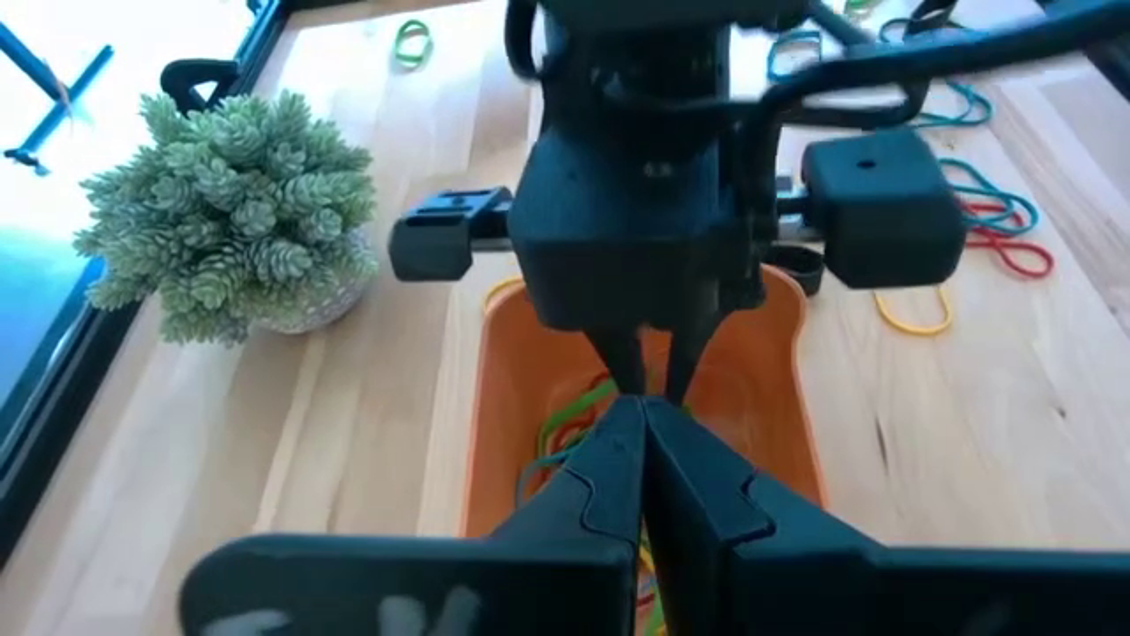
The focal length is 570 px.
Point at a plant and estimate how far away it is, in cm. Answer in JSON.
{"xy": [233, 205], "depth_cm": 28.2}
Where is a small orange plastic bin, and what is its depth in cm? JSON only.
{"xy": [539, 364], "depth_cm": 30.2}
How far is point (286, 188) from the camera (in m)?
0.291
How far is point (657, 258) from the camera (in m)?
0.133
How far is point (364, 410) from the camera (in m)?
0.339
